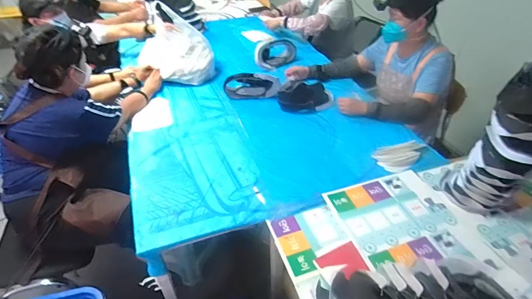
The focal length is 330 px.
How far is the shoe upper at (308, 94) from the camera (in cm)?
162.4
